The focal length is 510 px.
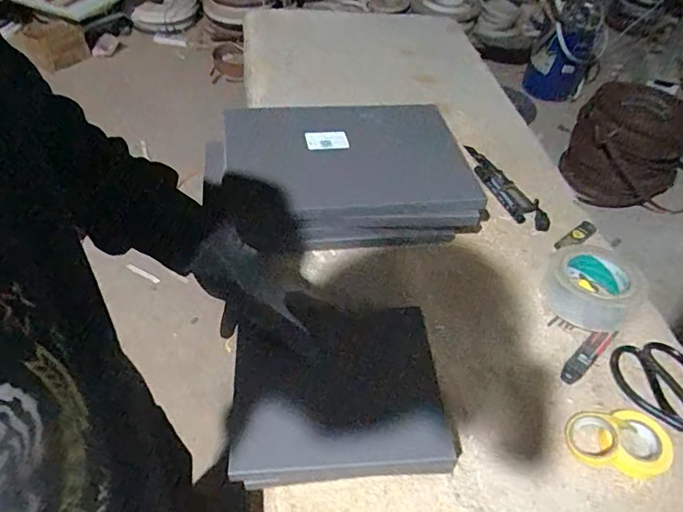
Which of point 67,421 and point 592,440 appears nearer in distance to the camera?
point 67,421

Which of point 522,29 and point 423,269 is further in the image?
point 522,29

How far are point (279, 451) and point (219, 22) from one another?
254.7 centimetres

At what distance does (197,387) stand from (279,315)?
1183 mm

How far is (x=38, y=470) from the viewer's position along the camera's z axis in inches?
10.85

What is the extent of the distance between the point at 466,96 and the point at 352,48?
253 mm

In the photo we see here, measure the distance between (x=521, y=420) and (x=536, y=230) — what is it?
309 mm

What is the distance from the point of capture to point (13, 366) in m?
0.24

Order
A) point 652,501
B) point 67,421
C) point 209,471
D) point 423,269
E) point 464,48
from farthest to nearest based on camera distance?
point 209,471 → point 464,48 → point 423,269 → point 652,501 → point 67,421

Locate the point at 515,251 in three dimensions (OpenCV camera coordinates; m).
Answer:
(0.240, -0.006, 0.704)

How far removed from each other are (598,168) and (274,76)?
58.22 inches

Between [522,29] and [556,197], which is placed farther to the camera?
[522,29]

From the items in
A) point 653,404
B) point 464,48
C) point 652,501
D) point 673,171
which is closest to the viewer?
point 652,501

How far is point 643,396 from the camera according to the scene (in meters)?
0.57

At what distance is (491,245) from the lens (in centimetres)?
71.7

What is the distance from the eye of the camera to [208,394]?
5.076 feet

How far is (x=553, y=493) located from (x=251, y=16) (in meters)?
1.06

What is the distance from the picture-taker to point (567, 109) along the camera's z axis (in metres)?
2.55

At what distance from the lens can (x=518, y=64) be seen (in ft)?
8.41

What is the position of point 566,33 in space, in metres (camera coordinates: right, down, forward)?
(0.938, -0.927, 2.128)

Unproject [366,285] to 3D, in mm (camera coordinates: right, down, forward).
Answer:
(33, 38, 658)

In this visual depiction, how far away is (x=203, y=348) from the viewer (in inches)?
66.14

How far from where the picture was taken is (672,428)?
540 mm
